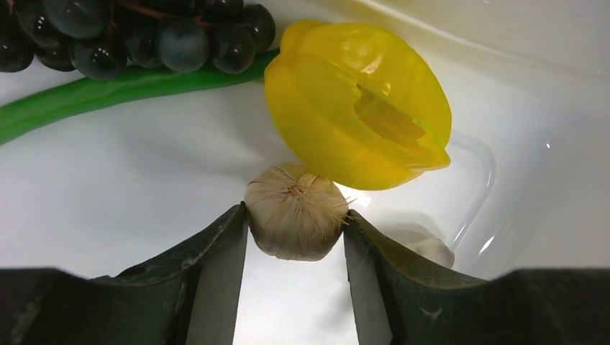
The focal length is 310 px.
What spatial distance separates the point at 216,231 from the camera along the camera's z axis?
0.108m

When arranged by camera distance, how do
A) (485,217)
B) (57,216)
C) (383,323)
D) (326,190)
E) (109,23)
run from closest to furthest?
(383,323) → (109,23) → (326,190) → (57,216) → (485,217)

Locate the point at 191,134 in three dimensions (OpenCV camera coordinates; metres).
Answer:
(-0.054, -0.021, 0.156)

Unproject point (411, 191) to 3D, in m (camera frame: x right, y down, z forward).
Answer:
(0.067, 0.010, 0.186)

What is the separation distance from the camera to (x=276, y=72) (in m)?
0.106

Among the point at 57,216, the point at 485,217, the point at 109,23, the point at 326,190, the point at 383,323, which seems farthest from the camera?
the point at 485,217

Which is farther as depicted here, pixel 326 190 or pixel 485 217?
pixel 485 217

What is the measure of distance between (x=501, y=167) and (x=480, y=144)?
0.023 meters

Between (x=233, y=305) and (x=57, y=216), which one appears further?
(x=57, y=216)

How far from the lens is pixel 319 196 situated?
5.20 inches

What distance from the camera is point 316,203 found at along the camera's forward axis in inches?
5.15

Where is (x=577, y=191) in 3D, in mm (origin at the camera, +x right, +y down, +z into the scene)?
(180, 10, 198)

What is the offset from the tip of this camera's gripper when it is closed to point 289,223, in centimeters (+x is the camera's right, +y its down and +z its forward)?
(-0.2, 0.1, -2.0)

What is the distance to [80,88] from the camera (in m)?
0.129

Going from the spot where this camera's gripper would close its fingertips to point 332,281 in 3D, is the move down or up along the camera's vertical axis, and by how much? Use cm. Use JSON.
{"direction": "down", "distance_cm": 5.3}

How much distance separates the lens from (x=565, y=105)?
171 mm

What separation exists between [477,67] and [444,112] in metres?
0.056

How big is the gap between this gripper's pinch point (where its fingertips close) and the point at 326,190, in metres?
0.024

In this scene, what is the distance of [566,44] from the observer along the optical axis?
0.515ft

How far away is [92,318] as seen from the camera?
0.145 ft

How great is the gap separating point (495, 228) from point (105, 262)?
24.7 cm

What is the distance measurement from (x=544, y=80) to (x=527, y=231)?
0.100 m

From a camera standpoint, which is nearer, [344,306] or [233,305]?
[233,305]

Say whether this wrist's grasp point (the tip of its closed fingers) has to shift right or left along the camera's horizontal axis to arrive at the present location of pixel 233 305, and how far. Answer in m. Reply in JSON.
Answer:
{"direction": "left", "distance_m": 0.023}

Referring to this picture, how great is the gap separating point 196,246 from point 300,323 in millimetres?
157

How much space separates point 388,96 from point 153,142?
0.381 ft

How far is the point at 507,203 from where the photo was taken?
196 millimetres
